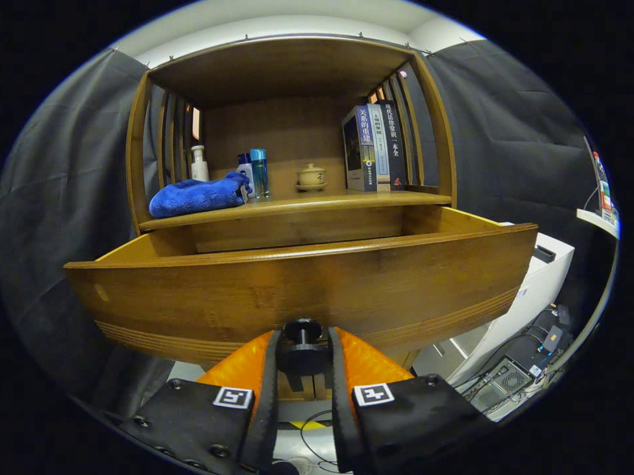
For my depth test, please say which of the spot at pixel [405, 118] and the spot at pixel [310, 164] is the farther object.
spot at pixel [310, 164]

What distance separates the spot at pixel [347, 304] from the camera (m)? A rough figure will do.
0.16

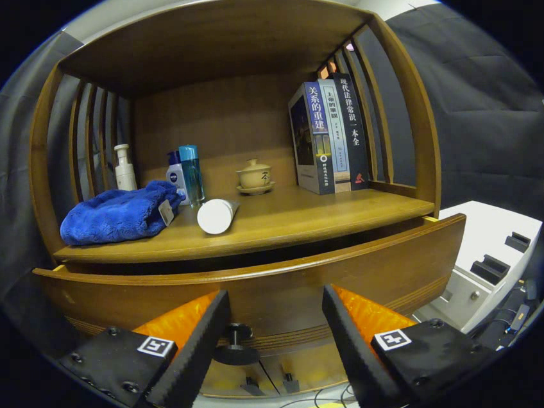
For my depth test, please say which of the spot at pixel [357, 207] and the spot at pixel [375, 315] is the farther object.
spot at pixel [357, 207]

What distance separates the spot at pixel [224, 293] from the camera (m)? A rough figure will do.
0.13

